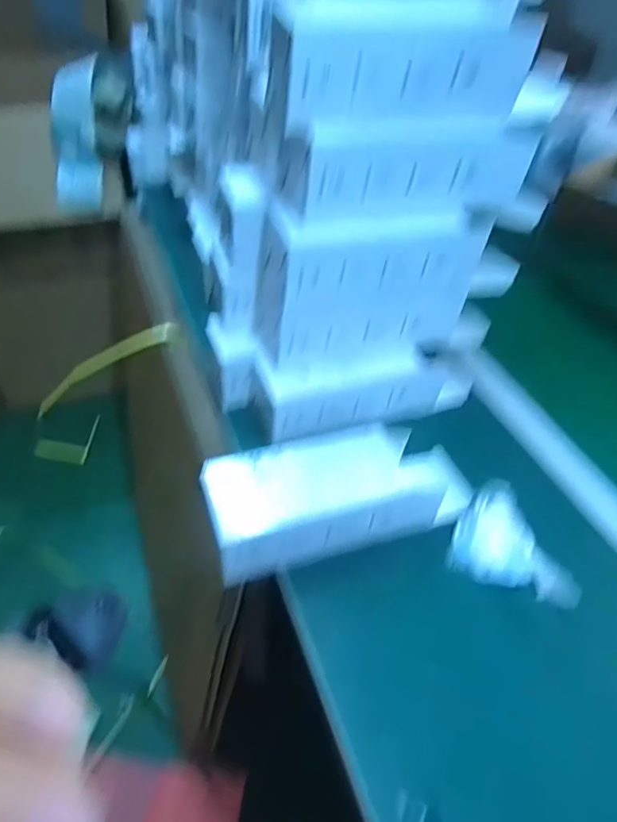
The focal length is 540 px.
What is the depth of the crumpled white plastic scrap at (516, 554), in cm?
47.8
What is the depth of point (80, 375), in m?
0.722
